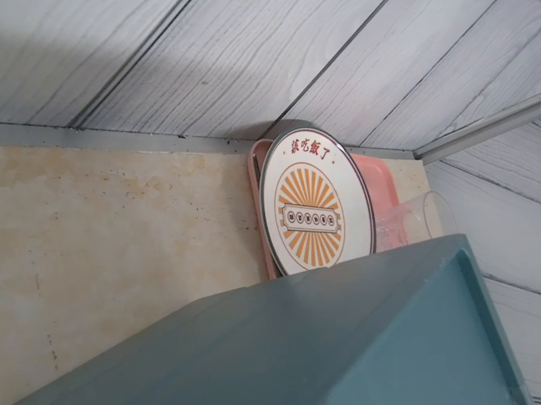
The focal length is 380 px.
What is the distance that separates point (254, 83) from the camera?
0.360 meters

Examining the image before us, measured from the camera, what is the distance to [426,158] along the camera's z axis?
0.776 metres

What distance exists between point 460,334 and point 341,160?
0.333 metres

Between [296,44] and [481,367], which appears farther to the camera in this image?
[296,44]

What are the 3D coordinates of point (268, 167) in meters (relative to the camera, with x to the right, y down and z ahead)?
(-0.006, -0.034, 0.412)

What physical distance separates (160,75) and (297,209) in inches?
8.53

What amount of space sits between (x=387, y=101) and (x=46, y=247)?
0.424 meters

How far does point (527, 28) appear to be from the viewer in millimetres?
479

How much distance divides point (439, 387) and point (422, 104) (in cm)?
46.0

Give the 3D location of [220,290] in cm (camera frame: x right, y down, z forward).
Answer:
(-5.0, 8.1, 35.8)

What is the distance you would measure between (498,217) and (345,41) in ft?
1.724

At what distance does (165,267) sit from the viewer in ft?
1.056

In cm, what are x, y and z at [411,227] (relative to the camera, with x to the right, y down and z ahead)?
(16.6, 3.1, 52.1)

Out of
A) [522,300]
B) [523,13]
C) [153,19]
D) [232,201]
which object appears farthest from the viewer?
[522,300]

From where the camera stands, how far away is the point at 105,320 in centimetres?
27.0

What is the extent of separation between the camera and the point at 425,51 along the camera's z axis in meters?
0.436

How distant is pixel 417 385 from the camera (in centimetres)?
14.4

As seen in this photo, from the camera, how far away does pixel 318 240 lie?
459 millimetres

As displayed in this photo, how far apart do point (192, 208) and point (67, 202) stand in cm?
12.2

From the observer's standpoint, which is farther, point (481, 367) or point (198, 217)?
point (198, 217)

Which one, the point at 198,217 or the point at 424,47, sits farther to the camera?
the point at 424,47

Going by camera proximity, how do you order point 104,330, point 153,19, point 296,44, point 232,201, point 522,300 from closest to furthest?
point 153,19 → point 104,330 → point 296,44 → point 232,201 → point 522,300

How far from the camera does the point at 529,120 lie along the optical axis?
70.6cm
